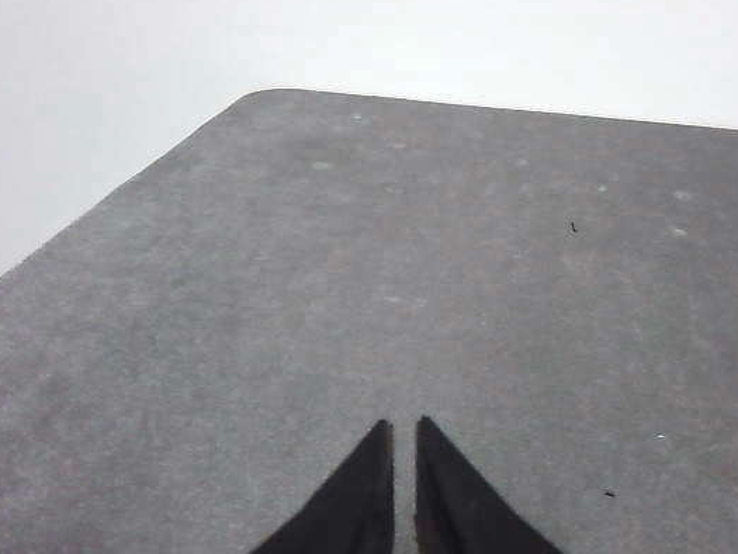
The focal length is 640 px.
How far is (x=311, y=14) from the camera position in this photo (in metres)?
0.689

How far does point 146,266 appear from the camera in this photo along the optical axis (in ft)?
1.329

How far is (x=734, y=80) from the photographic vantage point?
0.648 metres

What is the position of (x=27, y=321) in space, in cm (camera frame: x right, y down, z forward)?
(-18.2, 2.4, 35.4)

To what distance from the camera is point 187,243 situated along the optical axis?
0.429 metres

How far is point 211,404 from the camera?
0.302 metres

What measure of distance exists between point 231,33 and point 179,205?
12.47 inches

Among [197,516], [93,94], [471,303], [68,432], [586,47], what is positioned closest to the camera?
[197,516]

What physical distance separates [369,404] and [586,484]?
0.103 meters

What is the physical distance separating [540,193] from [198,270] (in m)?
0.278

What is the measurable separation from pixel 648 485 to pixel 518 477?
55mm

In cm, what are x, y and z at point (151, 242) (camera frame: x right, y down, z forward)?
(-14.3, -2.3, 43.0)

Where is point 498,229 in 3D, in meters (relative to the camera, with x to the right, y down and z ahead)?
(0.094, -0.034, 0.458)

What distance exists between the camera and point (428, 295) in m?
0.383

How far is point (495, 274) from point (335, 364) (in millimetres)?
135

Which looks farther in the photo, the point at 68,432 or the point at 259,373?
the point at 259,373

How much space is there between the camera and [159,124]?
777mm

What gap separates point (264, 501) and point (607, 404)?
167mm

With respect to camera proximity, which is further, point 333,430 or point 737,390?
point 737,390

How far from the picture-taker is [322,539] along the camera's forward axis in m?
0.081

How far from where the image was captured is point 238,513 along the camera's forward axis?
250 mm

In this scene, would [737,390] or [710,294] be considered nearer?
[737,390]

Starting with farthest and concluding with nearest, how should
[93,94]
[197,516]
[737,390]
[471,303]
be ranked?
[93,94] → [471,303] → [737,390] → [197,516]
